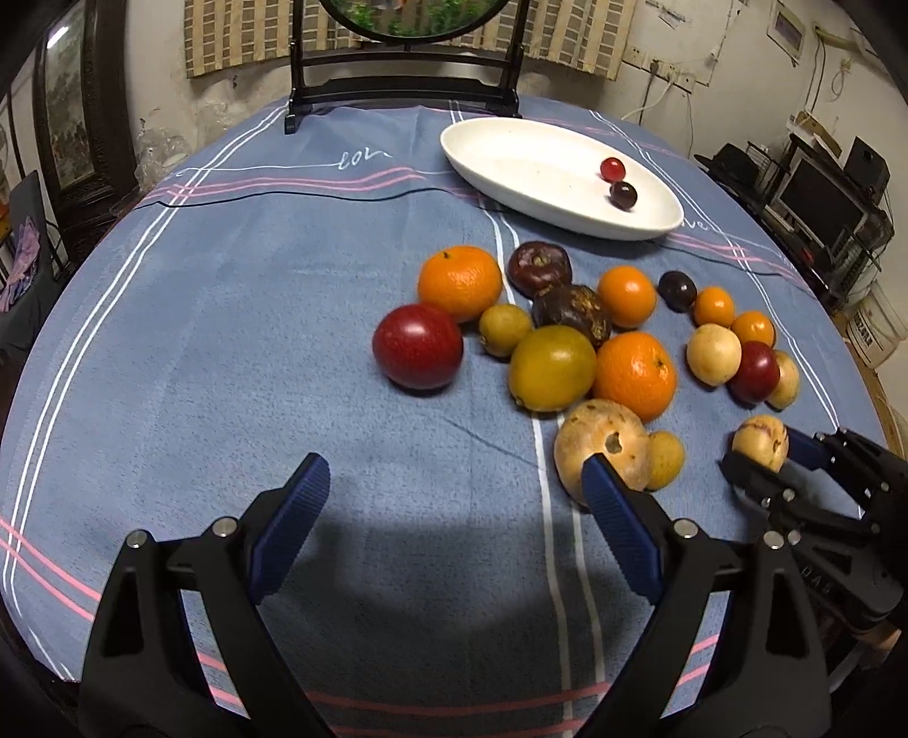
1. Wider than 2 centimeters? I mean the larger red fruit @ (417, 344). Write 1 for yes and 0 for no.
1
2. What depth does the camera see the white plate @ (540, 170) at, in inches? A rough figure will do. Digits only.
13
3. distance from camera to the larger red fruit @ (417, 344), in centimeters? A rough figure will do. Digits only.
14
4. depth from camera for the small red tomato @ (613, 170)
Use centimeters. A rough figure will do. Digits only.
32
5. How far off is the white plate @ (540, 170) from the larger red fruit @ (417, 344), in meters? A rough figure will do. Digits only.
0.29
